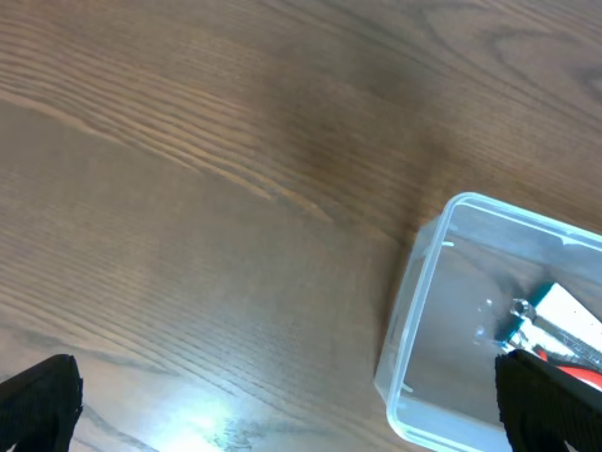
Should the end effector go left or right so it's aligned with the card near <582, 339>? right
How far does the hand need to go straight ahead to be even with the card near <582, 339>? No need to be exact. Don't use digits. twenty-one centimetres
